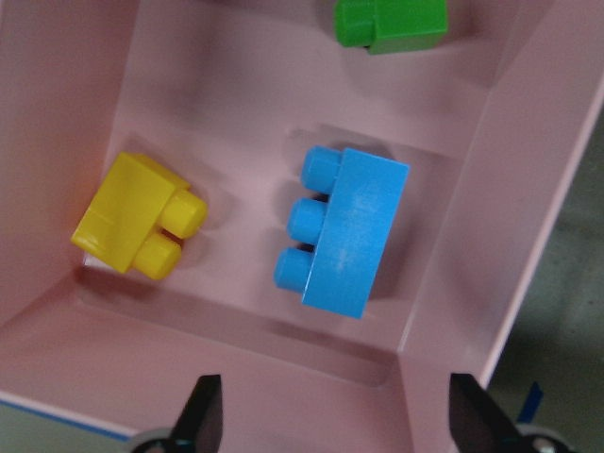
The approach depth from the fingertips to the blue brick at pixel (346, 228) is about 9.8 centimetres.
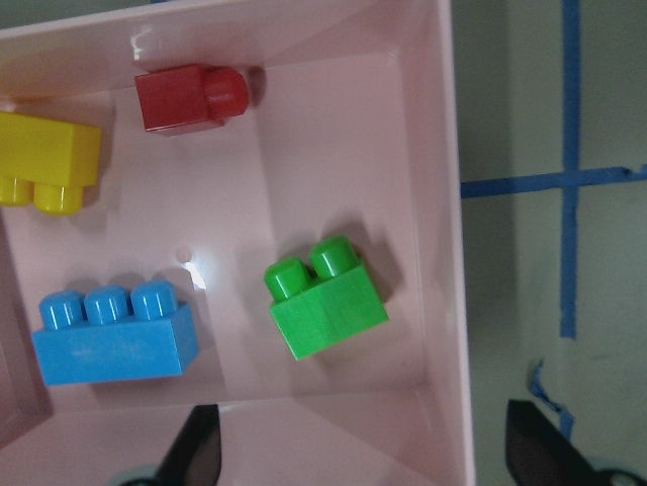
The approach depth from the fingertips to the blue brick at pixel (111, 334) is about 13.2 centimetres.
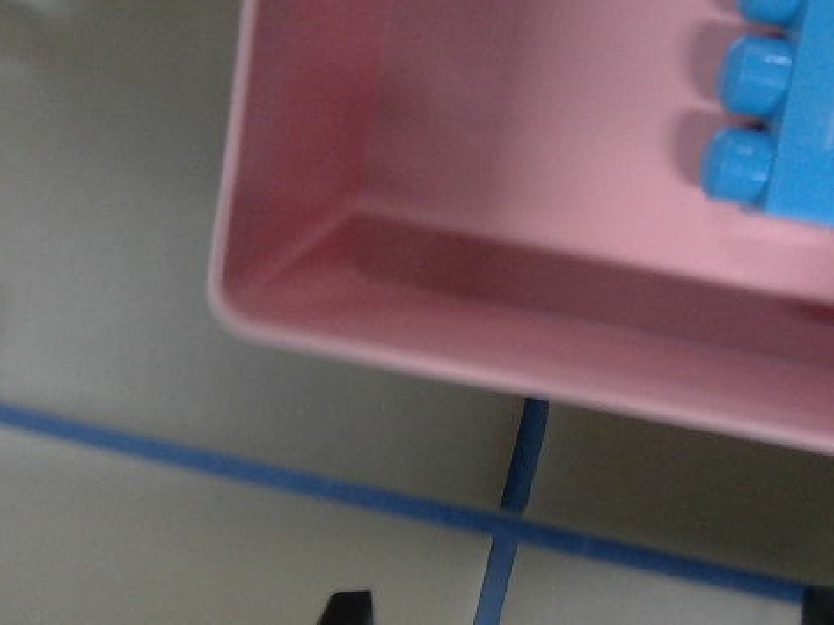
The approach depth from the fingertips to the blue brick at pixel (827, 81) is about 12.0 centimetres.
